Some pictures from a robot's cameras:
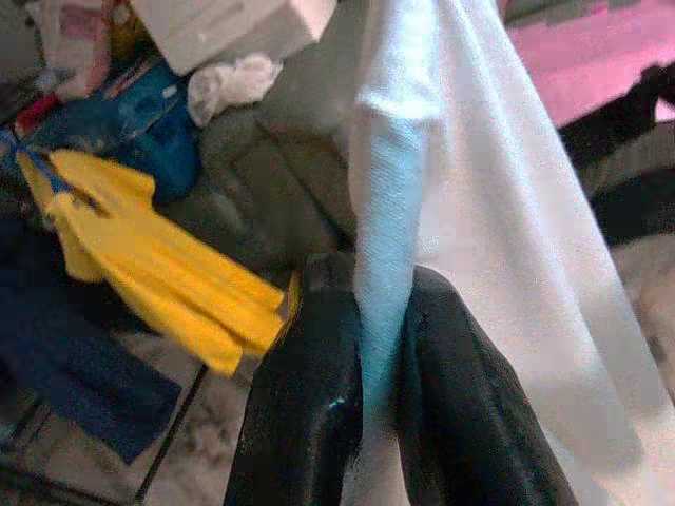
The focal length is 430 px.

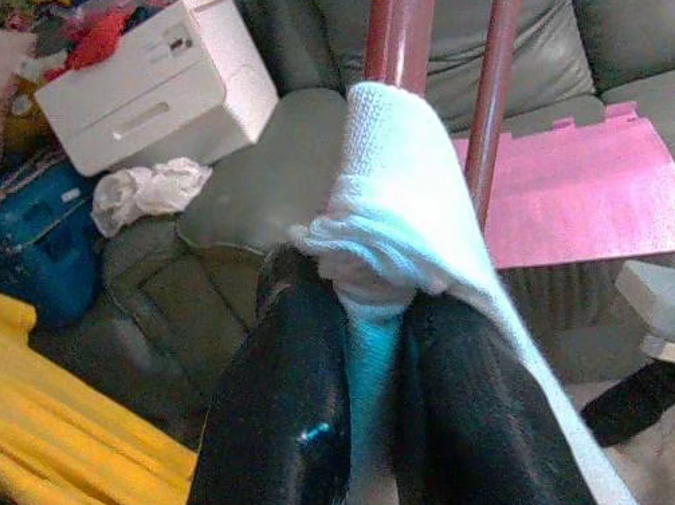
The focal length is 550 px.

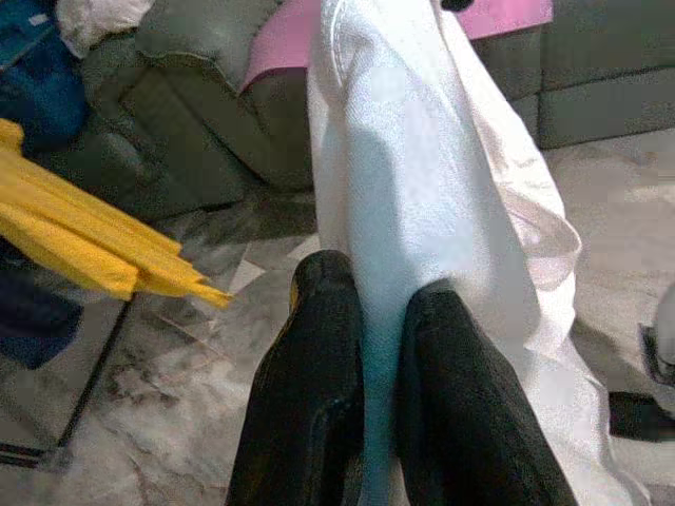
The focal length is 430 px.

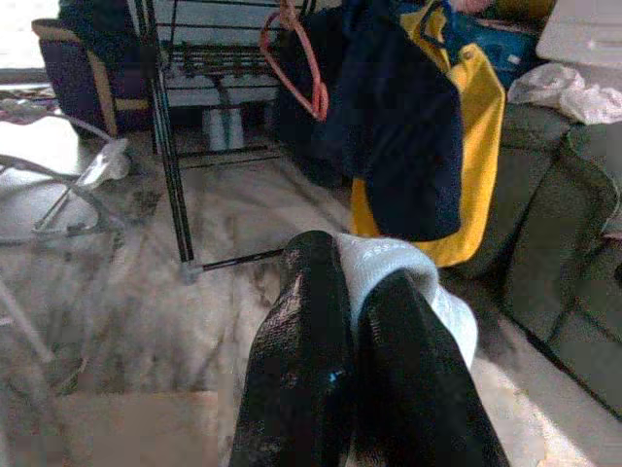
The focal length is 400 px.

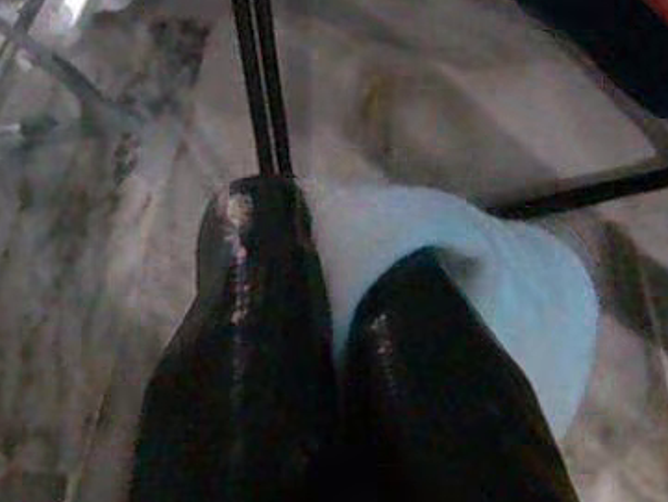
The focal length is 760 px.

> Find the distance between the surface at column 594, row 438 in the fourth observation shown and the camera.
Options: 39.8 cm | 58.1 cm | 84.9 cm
84.9 cm
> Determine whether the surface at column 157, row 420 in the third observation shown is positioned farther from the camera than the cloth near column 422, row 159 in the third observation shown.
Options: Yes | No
Yes
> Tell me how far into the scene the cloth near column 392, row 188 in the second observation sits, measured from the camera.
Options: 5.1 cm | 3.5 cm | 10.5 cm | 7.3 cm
7.3 cm
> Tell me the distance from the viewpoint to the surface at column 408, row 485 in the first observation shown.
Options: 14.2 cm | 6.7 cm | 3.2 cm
6.7 cm
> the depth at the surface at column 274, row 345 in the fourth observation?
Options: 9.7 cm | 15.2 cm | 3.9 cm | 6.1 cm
6.1 cm
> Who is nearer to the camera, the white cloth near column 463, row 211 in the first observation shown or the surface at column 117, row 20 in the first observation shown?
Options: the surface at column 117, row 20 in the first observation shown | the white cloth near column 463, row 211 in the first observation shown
the white cloth near column 463, row 211 in the first observation shown
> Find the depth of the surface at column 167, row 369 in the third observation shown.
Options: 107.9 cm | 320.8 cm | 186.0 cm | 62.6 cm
107.9 cm
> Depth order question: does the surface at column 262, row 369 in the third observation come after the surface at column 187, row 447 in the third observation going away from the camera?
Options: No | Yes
No
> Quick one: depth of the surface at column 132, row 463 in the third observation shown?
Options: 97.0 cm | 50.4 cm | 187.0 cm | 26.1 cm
97.0 cm
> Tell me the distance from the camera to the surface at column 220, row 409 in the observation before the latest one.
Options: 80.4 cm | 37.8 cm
80.4 cm
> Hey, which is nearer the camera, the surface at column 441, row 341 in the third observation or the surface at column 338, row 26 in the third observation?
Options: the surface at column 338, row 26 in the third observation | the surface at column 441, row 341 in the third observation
the surface at column 441, row 341 in the third observation
